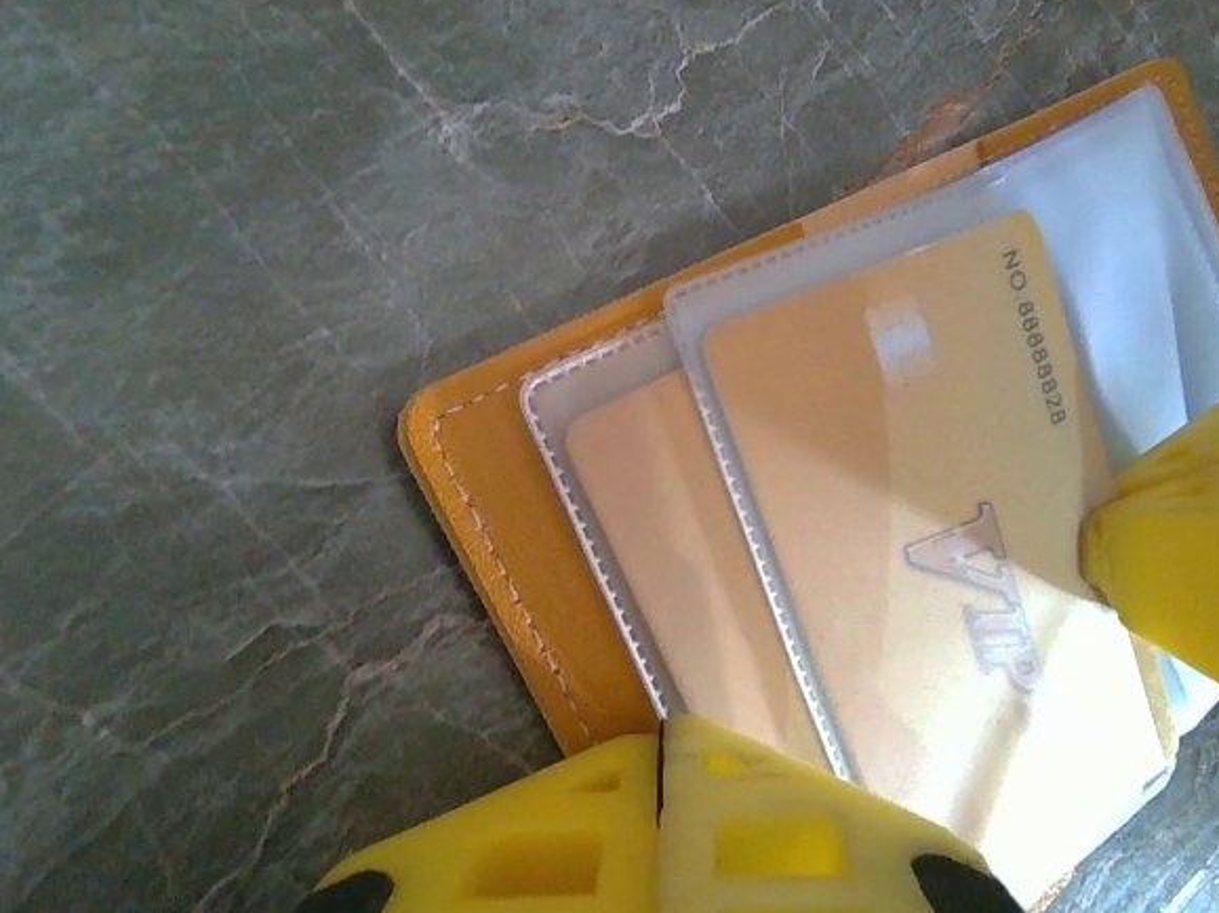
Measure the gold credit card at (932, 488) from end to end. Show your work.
Physical size: about 9.4 cm
Edge pixels: (865, 271), (1053, 880)
Size in the image = sqrt((1053 - 865)^2 + (880 - 271)^2) = 637 px
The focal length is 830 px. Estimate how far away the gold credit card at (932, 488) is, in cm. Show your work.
Depth = focal length * physical size / size in the image = 830 * 9.4 / 637 = 12.2 cm
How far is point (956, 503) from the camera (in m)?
0.117
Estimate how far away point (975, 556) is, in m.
0.118
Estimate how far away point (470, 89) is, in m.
0.097
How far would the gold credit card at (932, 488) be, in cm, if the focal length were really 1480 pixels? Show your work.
Depth = focal length * physical size / size in the image = 1480 * 9.4 / 637 = 21.8 cm
